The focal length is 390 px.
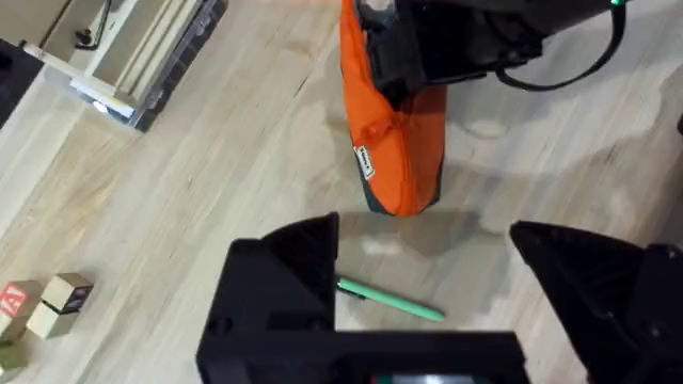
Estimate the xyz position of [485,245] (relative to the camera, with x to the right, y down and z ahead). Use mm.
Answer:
(156, 53, 413)

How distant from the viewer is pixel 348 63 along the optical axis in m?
0.367

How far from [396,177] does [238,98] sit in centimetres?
23.0

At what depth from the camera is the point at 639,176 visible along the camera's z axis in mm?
408

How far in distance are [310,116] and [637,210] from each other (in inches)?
14.35

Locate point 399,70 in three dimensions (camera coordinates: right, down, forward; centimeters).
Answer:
(4.9, -10.1, 31.4)

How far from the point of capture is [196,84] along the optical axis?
479mm

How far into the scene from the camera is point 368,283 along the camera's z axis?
1.378ft

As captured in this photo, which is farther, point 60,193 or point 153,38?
point 60,193

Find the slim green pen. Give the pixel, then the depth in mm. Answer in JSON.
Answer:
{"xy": [391, 301], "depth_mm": 408}

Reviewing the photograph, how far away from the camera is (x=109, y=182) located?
47.0cm

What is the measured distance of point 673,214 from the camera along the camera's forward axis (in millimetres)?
399

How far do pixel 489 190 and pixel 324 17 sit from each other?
0.283 metres

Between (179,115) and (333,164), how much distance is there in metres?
0.200

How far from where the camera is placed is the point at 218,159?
18.11 inches

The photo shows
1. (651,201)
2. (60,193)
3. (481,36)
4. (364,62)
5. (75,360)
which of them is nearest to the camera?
(481,36)

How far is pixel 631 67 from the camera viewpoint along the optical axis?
42.7 cm

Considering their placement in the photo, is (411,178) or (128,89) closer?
(411,178)
